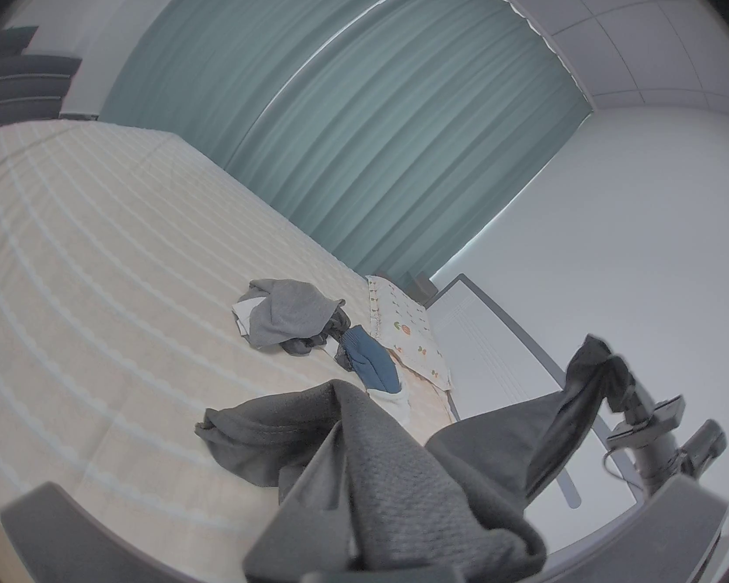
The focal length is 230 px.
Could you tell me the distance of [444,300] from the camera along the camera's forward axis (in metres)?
1.39

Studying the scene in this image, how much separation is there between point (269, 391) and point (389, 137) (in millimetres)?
1565

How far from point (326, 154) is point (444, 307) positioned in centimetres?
123.9

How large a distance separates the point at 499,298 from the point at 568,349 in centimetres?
47.5

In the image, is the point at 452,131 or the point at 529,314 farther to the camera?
the point at 452,131

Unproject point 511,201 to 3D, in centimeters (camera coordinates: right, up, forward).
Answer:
(113.0, 71.3, 151.1)

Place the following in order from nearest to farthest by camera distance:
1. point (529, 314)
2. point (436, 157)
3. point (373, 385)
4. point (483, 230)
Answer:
point (373, 385)
point (529, 314)
point (436, 157)
point (483, 230)

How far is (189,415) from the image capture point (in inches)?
9.54

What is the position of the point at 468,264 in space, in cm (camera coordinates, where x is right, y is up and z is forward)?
(71.9, 19.3, 148.2)

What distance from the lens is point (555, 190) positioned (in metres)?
1.15

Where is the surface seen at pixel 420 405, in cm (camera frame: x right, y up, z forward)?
(20.2, -40.3, 73.6)

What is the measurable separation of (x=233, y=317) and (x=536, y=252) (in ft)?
4.50

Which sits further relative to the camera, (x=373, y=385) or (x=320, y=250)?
(x=320, y=250)

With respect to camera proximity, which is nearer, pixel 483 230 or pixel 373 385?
pixel 373 385

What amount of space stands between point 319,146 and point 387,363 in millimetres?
1410

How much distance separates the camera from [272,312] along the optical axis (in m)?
0.45

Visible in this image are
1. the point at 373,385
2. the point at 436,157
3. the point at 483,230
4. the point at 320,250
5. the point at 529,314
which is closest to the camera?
the point at 373,385

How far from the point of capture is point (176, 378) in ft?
0.87

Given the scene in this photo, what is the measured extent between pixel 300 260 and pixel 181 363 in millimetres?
689

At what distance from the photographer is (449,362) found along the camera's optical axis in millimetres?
1038

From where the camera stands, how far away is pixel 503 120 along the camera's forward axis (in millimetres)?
1257

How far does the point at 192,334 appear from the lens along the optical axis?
0.34m

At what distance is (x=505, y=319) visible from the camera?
94.0 cm
